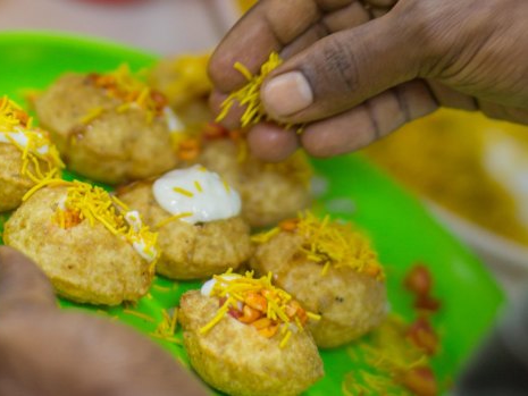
If I drew a straight line from the fried puri shell near (77, 253) to point (134, 160), how long would it be?
=> ~7.2 cm.
Is the fried puri shell near (77, 253) set back farther from the camera than point (149, 156)? (Y/N)
=> N.
Give the depth of point (134, 160) relative to the camera.
=> ~44.1 cm.
i need the depth for point (184, 95)
=> ~47.4 cm.
What depth would a depth sensor at the camera report for point (47, 171)?
=> ~41.1 cm.
Straight-line distance, point (47, 171) to point (184, 95)?
=> ~8.6 cm.
